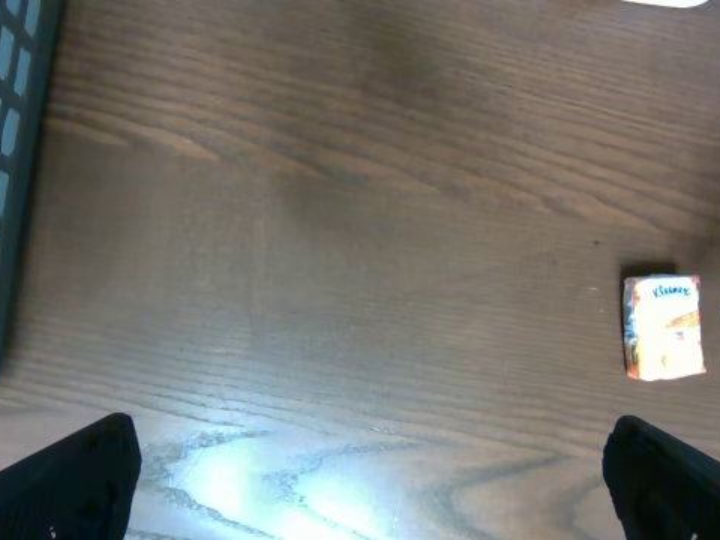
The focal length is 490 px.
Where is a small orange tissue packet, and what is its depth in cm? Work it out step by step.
Pixel: (662, 297)
Edges: (659, 274), (665, 378)
Span in the image = √((665 − 659)² + (378 − 274)²) = 104 px
Real span ≈ 7.5 cm
Distance = focal length × real span ÷ span in the image = 490 × 7.5 ÷ 104 = 35.3 cm
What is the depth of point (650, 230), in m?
0.385
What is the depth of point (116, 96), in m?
0.333
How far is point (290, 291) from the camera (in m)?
0.343
